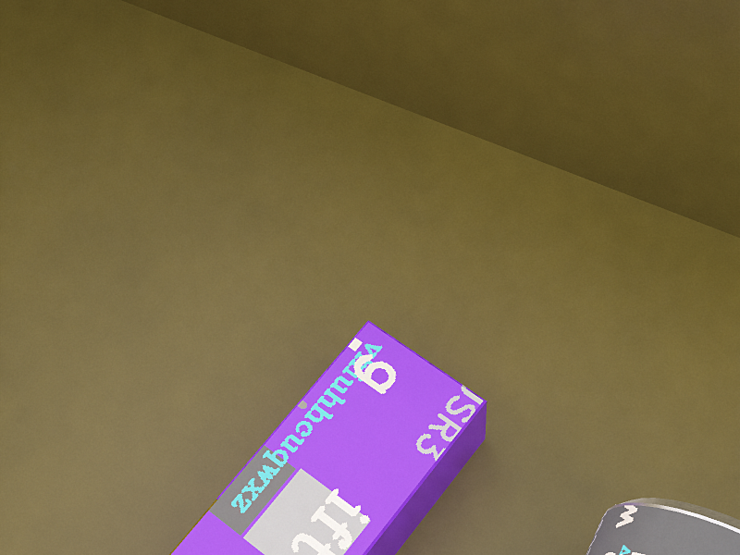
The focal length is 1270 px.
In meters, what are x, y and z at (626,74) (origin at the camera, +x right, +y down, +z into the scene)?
(0.085, -0.067, 0.419)

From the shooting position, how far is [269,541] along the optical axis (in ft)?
1.275

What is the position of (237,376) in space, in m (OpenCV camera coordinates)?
(-0.047, 0.036, 0.454)

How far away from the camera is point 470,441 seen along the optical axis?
419 mm

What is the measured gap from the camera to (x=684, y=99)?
0.415 m

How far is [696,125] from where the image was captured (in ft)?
1.391

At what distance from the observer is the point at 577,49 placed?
1.378ft

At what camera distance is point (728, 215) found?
458 millimetres

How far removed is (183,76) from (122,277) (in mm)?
93

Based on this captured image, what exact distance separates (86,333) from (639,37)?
0.728 ft

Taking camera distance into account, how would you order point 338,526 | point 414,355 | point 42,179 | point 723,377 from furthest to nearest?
point 42,179 → point 723,377 → point 414,355 → point 338,526

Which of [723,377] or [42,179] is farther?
[42,179]

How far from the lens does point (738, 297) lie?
456 millimetres

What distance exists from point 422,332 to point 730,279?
11.3cm

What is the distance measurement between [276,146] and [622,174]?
0.134 m

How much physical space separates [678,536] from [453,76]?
0.643 feet

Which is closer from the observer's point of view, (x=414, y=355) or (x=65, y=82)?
(x=414, y=355)

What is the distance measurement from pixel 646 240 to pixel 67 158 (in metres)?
0.226

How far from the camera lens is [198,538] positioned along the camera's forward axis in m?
0.390

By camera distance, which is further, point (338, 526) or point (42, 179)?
point (42, 179)

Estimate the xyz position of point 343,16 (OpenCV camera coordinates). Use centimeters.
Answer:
(-1.0, -9.6, 46.9)

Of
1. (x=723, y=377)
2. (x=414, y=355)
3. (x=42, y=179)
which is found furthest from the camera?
(x=42, y=179)

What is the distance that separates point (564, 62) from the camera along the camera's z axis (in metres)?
0.429
